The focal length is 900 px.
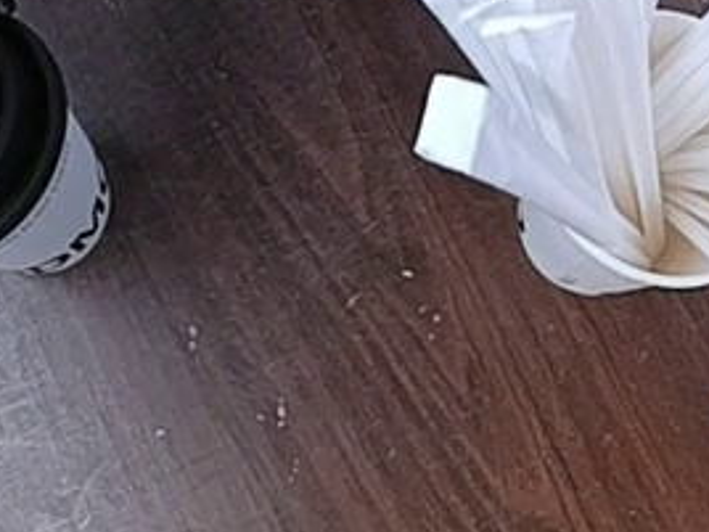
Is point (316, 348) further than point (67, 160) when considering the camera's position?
Yes

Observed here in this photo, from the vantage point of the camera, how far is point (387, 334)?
14.34 inches

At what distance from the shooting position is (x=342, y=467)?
355 millimetres

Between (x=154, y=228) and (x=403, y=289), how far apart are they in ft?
0.350

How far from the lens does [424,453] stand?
14.01 inches

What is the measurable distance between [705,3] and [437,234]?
0.170m

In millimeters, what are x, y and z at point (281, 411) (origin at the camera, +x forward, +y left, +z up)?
(359, 29, -59)

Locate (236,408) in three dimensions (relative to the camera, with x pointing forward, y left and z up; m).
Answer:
(0.360, 0.047, -0.058)

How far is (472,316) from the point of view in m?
0.365

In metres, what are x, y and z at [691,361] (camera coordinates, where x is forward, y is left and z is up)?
(0.361, -0.142, -0.042)

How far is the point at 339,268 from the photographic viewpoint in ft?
1.211

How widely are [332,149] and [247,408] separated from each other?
11.3cm

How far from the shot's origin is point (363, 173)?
37.6cm

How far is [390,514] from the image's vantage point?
13.86 inches

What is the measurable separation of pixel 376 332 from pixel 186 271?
0.270 feet

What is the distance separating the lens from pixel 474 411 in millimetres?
359

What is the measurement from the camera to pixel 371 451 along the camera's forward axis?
0.357 metres

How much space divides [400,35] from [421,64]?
0.053ft

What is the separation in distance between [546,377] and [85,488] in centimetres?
19.3
